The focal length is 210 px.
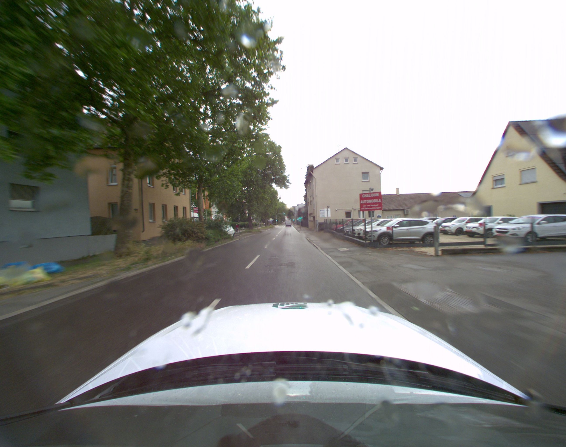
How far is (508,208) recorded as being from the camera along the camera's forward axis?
67.6 feet

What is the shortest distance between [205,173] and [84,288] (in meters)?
9.93

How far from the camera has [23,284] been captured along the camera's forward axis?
513 cm

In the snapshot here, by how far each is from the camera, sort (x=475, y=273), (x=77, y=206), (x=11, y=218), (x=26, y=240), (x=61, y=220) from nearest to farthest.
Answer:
(x=475, y=273) < (x=11, y=218) < (x=26, y=240) < (x=61, y=220) < (x=77, y=206)

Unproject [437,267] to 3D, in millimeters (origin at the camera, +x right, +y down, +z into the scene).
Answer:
(4519, 1353, 6365)

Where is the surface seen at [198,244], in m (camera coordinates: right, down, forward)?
(-5.38, 1.33, 12.90)

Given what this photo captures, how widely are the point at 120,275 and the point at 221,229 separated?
11755 millimetres

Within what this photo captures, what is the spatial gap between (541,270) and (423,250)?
479cm

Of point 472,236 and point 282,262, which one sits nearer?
point 282,262

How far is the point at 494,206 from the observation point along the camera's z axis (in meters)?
22.0

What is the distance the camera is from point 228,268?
24.4 feet

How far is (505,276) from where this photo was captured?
5.22m

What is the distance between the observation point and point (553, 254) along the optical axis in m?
8.25

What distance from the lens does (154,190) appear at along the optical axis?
18.6m

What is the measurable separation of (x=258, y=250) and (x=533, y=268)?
10720 mm

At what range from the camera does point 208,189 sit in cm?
1821

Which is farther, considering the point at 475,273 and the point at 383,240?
the point at 383,240

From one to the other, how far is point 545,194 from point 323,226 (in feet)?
62.7

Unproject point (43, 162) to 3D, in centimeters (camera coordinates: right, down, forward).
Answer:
(-678, -165, 589)

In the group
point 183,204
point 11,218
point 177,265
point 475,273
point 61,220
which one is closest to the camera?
point 475,273

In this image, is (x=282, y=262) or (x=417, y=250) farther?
(x=417, y=250)

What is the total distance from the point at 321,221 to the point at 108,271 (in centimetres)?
2890

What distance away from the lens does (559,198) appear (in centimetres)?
1663
